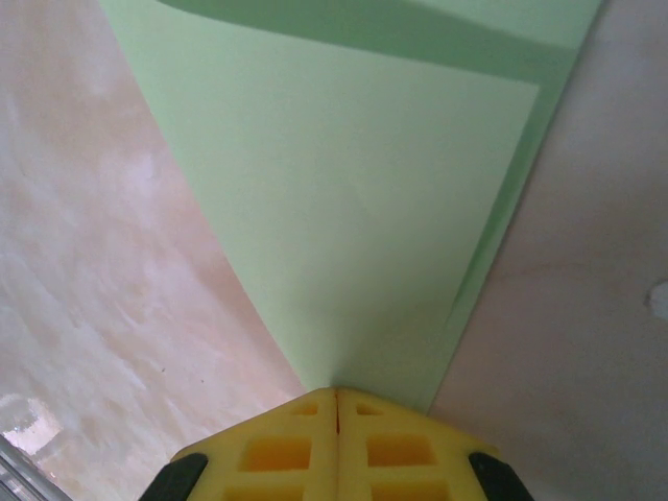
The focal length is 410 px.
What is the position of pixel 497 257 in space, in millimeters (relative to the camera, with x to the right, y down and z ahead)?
(26, 0, 67)

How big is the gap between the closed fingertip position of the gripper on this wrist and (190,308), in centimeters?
4.7

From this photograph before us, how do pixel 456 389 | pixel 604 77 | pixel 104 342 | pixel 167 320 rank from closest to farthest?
pixel 604 77 → pixel 456 389 → pixel 167 320 → pixel 104 342

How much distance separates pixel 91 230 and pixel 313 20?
0.299 feet

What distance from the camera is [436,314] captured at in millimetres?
75

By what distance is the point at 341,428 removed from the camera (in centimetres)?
7.2

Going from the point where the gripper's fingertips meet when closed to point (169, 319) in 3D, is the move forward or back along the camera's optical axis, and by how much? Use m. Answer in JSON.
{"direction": "forward", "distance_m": 0.022}

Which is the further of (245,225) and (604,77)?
(245,225)

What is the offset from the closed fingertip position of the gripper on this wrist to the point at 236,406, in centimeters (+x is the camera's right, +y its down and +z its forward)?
(-2.8, 0.6, 1.9)

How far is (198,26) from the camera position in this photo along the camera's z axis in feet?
0.261

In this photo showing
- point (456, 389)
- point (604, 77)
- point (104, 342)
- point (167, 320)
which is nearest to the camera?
point (604, 77)

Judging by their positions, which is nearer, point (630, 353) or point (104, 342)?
point (630, 353)

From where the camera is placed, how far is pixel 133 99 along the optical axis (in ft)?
0.312

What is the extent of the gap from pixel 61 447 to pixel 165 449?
8.4 cm

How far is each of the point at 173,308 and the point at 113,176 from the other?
0.038 m

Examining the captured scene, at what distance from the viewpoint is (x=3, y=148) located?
0.129 m

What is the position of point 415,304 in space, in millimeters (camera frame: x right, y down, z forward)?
(15, 9, 76)

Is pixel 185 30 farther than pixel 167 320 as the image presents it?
No

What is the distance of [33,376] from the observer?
6.89 inches

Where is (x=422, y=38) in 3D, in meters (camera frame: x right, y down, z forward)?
(0.013, -0.032, 0.061)

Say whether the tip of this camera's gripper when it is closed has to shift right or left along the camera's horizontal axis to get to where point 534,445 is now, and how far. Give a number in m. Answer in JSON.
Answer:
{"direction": "right", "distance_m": 0.036}

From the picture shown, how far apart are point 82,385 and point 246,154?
0.415 feet

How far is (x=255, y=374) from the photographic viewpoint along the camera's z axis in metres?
0.105

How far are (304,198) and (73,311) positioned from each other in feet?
0.353

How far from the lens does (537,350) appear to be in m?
0.068

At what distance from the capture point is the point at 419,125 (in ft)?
0.215

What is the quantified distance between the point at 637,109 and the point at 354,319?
0.057 meters
